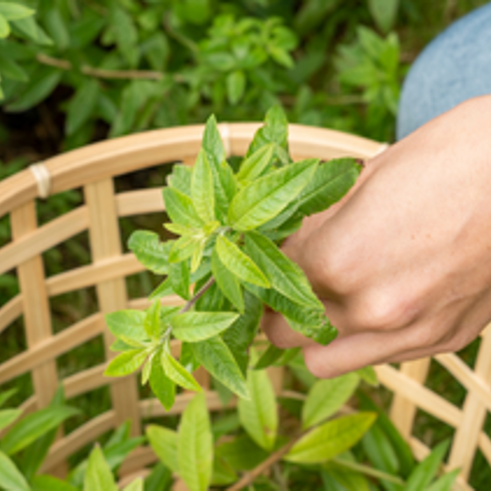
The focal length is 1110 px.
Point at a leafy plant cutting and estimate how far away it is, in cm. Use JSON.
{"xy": [226, 261], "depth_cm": 44.3}
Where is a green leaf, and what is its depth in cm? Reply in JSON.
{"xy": [331, 438], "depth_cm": 69.3}
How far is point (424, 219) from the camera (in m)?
0.51
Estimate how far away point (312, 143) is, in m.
0.66
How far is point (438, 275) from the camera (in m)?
0.51
